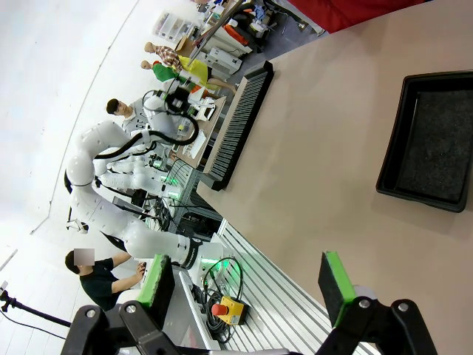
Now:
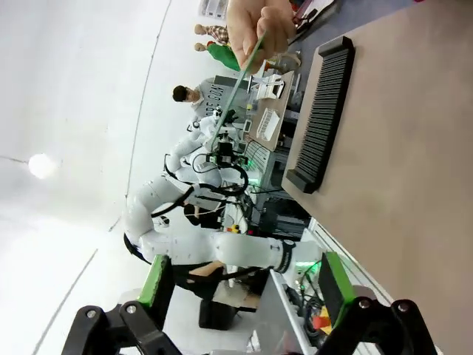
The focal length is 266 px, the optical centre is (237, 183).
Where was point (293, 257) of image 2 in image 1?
[199, 253]
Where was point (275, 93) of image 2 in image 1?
[206, 115]
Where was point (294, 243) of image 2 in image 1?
[201, 241]
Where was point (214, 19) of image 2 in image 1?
[165, 40]
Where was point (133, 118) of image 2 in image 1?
[69, 124]
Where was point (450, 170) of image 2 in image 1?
[327, 155]
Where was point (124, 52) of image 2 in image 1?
[75, 55]
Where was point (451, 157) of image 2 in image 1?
[329, 145]
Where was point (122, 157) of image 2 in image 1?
[52, 162]
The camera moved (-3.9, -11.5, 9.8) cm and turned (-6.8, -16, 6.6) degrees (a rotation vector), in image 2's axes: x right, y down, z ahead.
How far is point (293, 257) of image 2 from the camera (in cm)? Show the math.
In image 1: (199, 253)
Lens distortion: small
Without the rotation = (199, 253) rotated by (6.8, 16, -6.6) degrees = (280, 220)
Disparity in y = 220 − 257 = -37 px
Pixels from centre = 220 − 183 = 37 px
Depth = (focal length × move down − pixels from centre × move ahead) ÷ disparity = (266 × (-11.5) − 37 × 9.8) ÷ (-37) = (-3059 − 362.6) ÷ (-37) = -3421.6 ÷ (-37) = 92.5 cm
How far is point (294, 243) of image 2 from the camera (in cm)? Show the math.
In image 1: (201, 241)
Lens distortion: small
Without the rotation = (201, 241) rotated by (6.8, 16, -6.6) degrees = (281, 208)
Disparity in y = 208 − 243 = -35 px
Pixels from centre = 208 − 183 = 25 px
Depth = (focal length × move down − pixels from centre × move ahead) ÷ disparity = (266 × (-11.5) − 25 × 9.8) ÷ (-35) = (-3059 − 245) ÷ (-35) = -3304 ÷ (-35) = 94.4 cm
